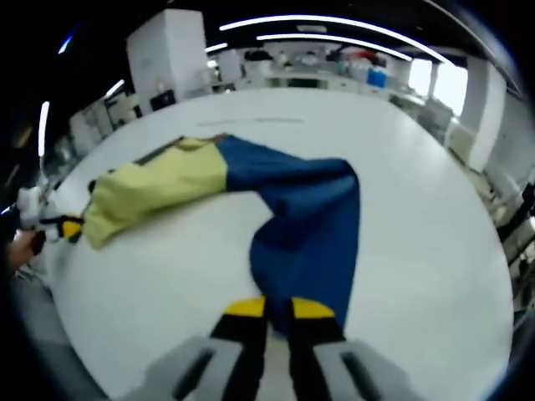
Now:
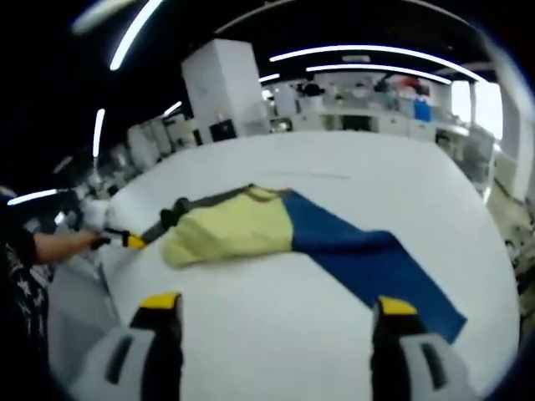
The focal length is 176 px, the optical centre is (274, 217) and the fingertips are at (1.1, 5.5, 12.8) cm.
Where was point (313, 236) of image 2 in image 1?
[250, 170]
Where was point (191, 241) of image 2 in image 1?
[109, 203]
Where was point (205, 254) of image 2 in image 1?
[124, 218]
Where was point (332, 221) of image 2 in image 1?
[273, 155]
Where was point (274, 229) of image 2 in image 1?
[205, 170]
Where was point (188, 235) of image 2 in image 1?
[104, 197]
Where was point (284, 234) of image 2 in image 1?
[217, 173]
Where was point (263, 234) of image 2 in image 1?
[193, 177]
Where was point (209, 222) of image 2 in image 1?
[128, 176]
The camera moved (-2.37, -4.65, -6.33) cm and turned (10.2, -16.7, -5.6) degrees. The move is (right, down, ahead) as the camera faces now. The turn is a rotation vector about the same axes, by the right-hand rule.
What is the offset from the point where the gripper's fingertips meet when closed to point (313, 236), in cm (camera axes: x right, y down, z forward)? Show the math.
Same point in image 1: (250, 170)
Lens distortion: small
Without the rotation = (250, 170) rotated by (-10.2, 16.7, 5.6) degrees = (305, 203)
Parallax in y = 203 - 236 = -33 px
Pixels from centre = 203 - 217 = -14 px
Depth = (focal length × move down - pixels from centre × move ahead) / parallax = (176 × (-4.65) - (-14) × (-6.33)) / (-33) = (-818.4 - 88.62) / (-33) = -907.02 / (-33) = 27.5 cm
Right of the camera = (x - centre x) × depth / focal length = (313 - 274) × 27.5 / 176 = 6.1 cm
Down from the camera = (y - centre y) × depth / focal length = (236 - 217) × 27.5 / 176 = 3.0 cm
Offset = (right, down, depth) - fingertips = (6.1, 3.0, 27.5) - (1.1, 5.5, 12.8) = (5.0, -2.5, 14.7) cm
If I closed now, would that point be between the fingertips? no
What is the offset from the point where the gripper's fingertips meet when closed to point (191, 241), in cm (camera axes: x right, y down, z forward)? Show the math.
Same point in image 1: (109, 203)
Lens distortion: too large to triangulate
Depth ≈ 27.9 cm
Right of the camera ≈ -14.3 cm
Down from the camera ≈ 4.1 cm
Offset = (right, down, depth) - fingertips = (-14.3, 4.1, 27.9) - (1.1, 5.5, 12.8) = (-15.4, -1.4, 15.1) cm
If I closed now, would that point be between the fingertips? no
